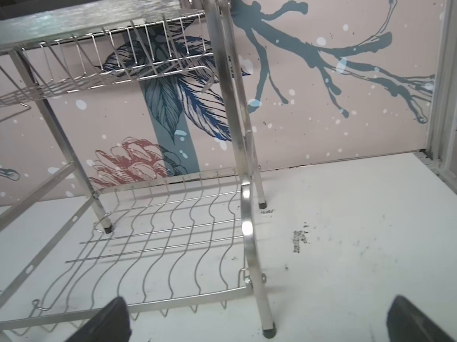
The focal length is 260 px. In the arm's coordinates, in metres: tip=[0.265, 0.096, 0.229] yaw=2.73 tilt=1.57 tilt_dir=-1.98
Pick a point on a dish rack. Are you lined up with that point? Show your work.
Dish rack: pixel (174, 237)
Where the gripper would land if it went straight down: below the picture
Gap right in the picture ≈ -0.185 m
Gap up in the picture ≈ 0.309 m
Picture right, in the arm's axes = (cos(yaw), sin(yaw)) = (cos(2.73), sin(2.73)) = (-0.916, 0.400)
Picture up, in the arm's axes = (-sin(yaw), cos(yaw)) = (-0.400, -0.916)
Move = gap right * picture right + gap up * picture up = -0.185 * (-0.916, 0.400) + 0.309 * (-0.400, -0.916) = (0.046, -0.357) m
Target = tip + move = (0.265, 0.096) + (0.046, -0.357) = (0.311, -0.261) m
Length of the move = sqrt(0.046^2 + (-0.357)^2) = 0.360 m
Lined up (within 0.02 m)? 0.360 >= 0.02, so no
